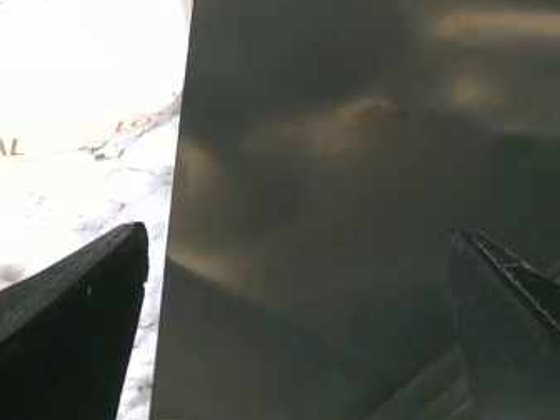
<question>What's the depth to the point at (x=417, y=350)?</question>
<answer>34.5 cm.</answer>
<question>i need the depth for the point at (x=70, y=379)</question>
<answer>11.1 cm.</answer>
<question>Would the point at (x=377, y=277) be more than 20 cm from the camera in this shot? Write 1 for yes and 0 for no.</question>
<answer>1</answer>
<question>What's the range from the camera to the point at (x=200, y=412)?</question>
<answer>36.0 cm.</answer>
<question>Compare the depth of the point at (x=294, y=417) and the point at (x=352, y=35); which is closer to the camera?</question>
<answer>The point at (x=352, y=35).</answer>
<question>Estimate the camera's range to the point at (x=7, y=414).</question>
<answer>9.1 cm.</answer>
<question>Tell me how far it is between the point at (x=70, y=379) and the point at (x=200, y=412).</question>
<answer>26.2 cm.</answer>
